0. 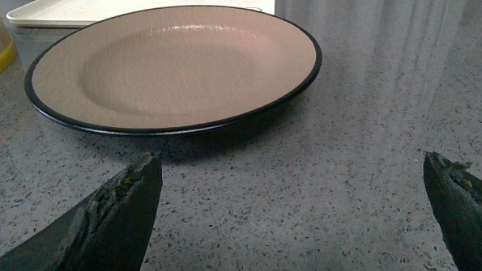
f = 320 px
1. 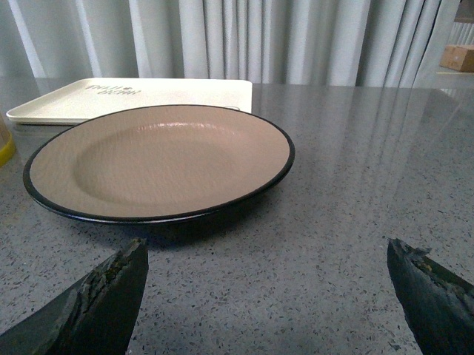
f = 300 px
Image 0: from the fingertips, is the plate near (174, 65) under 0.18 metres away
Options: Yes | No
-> No
